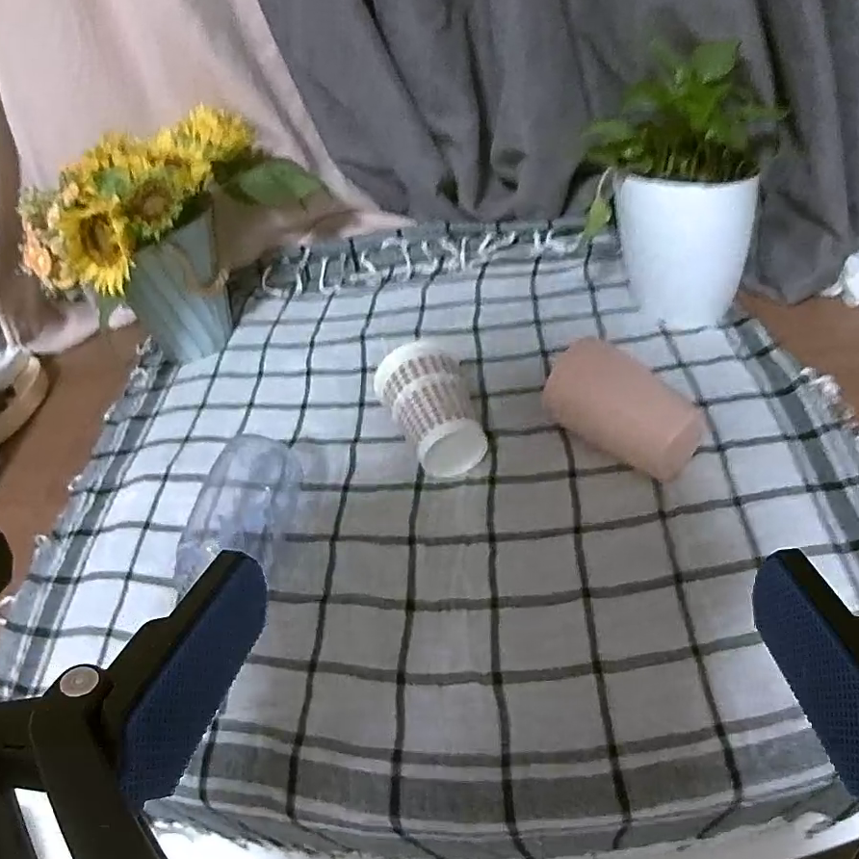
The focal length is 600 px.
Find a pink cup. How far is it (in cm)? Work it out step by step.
Location: (609, 398)
Edges: (555, 365), (694, 451)
Size in pixels = sqrt((694 - 555)^2 + (451 - 365)^2) = 163 px
Real size ≈ 11.8 cm
Distance from the camera = focal length * real size / size in pixels = 600 * 11.8 / 163 = 43.4 cm
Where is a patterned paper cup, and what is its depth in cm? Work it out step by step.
Location: (416, 380)
Edges: (399, 349), (474, 466)
Size in pixels = sqrt((474 - 399)^2 + (466 - 349)^2) = 139 px
Real size ≈ 10.8 cm
Distance from the camera = focal length * real size / size in pixels = 600 * 10.8 / 139 = 46.6 cm
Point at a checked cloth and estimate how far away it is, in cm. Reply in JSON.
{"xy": [518, 659], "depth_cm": 32.0}
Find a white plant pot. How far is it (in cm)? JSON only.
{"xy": [684, 237], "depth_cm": 49.7}
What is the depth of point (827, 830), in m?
0.25
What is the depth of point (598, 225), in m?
0.51
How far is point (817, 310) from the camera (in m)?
0.57
